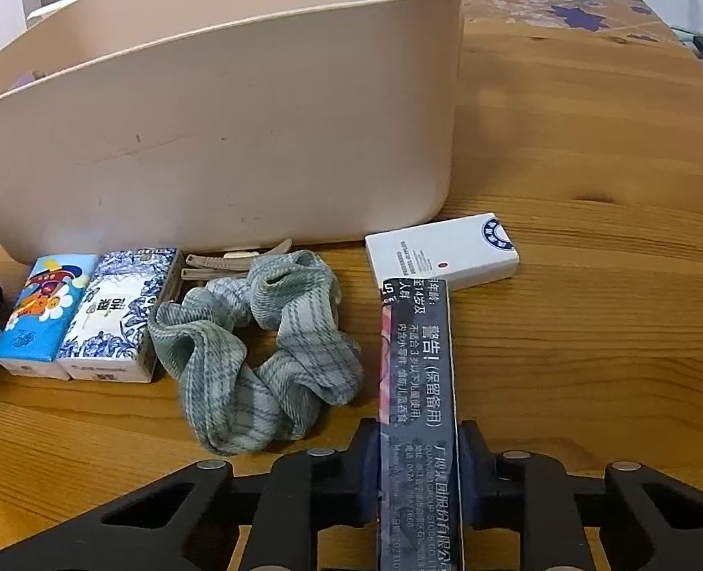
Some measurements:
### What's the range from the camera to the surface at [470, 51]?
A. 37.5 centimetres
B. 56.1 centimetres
A.

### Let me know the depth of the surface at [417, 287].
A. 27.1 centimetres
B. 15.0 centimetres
B.

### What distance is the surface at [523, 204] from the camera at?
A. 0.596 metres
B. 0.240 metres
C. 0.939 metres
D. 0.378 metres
B.

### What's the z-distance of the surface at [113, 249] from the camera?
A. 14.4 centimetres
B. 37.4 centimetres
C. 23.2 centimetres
C.

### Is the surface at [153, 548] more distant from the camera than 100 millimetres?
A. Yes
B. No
B.

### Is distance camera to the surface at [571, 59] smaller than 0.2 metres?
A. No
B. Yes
A.

